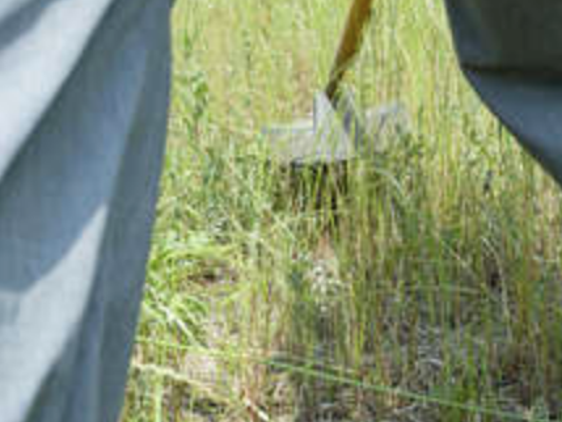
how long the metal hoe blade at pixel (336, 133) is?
Around 0.19 metres.
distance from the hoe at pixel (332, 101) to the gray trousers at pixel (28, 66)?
Around 1.21 metres.
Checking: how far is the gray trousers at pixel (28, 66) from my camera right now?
Around 0.79 metres.
